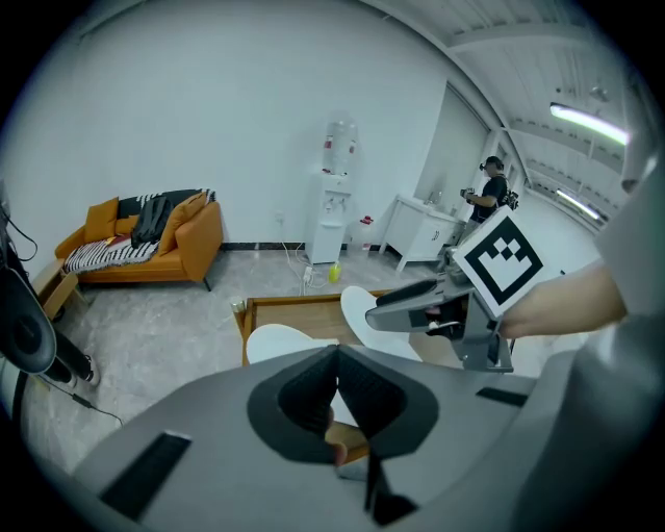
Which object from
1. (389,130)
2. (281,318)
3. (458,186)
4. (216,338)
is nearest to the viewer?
(281,318)

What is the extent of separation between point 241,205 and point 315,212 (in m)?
0.72

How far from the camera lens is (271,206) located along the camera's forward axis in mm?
1412

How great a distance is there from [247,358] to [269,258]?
4.778ft

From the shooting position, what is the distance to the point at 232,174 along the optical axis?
3.698ft

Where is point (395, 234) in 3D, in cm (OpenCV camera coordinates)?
(78.2, -38.8, 183.6)

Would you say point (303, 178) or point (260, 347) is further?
point (303, 178)

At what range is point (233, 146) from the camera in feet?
3.25

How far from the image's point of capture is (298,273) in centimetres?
144.3

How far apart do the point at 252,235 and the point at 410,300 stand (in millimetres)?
1689

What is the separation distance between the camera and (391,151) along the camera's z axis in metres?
1.37

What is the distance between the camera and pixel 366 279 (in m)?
1.59

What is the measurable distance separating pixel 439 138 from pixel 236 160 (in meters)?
2.31

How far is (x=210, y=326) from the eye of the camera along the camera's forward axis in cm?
83.5

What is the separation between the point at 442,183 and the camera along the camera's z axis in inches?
73.70

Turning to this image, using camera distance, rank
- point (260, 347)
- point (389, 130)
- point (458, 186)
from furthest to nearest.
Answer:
point (458, 186), point (389, 130), point (260, 347)

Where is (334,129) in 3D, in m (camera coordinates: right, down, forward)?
(0.015, -1.059, 0.994)

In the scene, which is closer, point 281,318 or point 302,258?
point 281,318

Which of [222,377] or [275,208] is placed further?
[275,208]

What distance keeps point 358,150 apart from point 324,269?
47.99 inches

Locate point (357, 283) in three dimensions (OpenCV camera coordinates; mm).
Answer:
(244, 173, 1507)

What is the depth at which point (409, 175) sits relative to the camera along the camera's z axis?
1.59 m

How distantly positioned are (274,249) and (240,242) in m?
0.37
